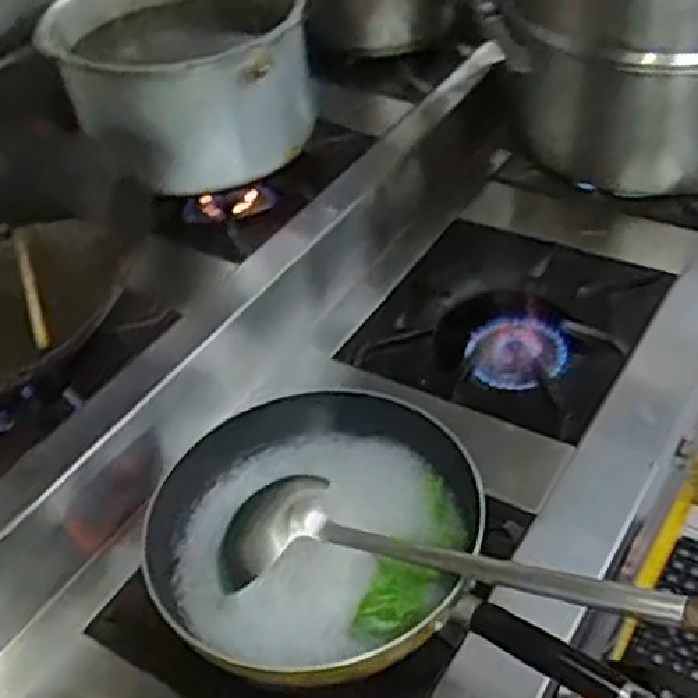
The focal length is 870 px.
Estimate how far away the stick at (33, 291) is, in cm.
85.4
